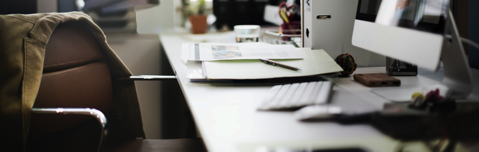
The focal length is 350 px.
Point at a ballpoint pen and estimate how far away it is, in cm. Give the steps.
Location: (279, 64)
Edges: (261, 59), (300, 69)
Apparent size = √((300 − 261)² + (69 − 59)²) = 40 px
True size ≈ 11.0 cm
Distance = focal length × true size / apparent size = 350 × 11.0 / 40 = 96.2 cm
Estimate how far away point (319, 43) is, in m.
1.114
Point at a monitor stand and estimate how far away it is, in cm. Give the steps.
Location: (451, 70)
Edges: (394, 101), (464, 54)
Apparent size = √((464 − 394)² + (101 − 54)²) = 84 px
True size ≈ 17.4 cm
Distance = focal length × true size / apparent size = 350 × 17.4 / 84 = 72.5 cm
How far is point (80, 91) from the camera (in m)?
1.011
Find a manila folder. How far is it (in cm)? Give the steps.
Location: (271, 71)
Edges: (206, 72), (340, 67)
Apparent size = √((340 − 206)² + (72 − 67)²) = 134 px
True size ≈ 34.9 cm
Distance = focal length × true size / apparent size = 350 × 34.9 / 134 = 91.2 cm
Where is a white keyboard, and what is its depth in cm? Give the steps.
Location: (297, 95)
Edges: (259, 105), (331, 87)
Apparent size = √((331 − 259)² + (105 − 87)²) = 74 px
True size ≈ 15.3 cm
Distance = focal length × true size / apparent size = 350 × 15.3 / 74 = 72.4 cm
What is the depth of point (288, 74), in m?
0.856
